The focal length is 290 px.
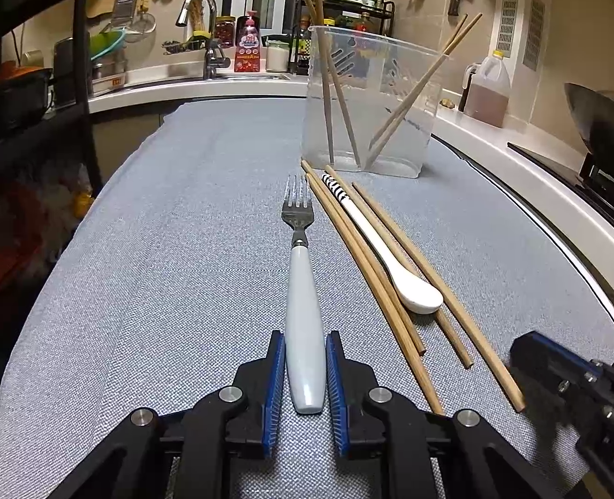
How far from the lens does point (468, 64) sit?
2.406ft

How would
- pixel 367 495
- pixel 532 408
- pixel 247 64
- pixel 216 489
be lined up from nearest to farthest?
pixel 216 489, pixel 367 495, pixel 532 408, pixel 247 64

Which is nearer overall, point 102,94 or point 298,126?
point 298,126

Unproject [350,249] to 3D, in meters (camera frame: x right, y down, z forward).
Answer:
(0.029, 0.000, 0.192)

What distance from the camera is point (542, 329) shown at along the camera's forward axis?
14.7cm

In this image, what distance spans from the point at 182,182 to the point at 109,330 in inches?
6.79

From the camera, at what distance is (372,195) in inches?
10.51

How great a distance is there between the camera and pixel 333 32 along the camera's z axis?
0.219 meters

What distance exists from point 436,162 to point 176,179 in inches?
13.53

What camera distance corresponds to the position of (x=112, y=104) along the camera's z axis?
1.883 feet

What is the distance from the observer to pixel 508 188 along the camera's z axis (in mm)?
329

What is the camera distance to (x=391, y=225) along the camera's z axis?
22.2cm

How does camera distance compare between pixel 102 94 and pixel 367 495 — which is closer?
pixel 367 495

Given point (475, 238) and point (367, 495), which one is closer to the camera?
point (367, 495)

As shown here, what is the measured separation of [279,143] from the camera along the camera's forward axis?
365 mm

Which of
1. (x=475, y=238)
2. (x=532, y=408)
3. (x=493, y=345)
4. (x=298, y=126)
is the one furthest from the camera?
(x=298, y=126)

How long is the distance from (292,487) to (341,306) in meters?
0.096

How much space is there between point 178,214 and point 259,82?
1.907 feet

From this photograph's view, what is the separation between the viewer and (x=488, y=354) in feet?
0.424

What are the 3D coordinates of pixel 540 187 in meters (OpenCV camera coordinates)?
(0.288, -0.082, 0.268)

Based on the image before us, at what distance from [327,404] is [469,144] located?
1.480 ft

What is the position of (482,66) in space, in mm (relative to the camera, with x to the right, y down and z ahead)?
(527, -561, 629)

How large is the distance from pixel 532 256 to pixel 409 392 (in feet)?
0.690
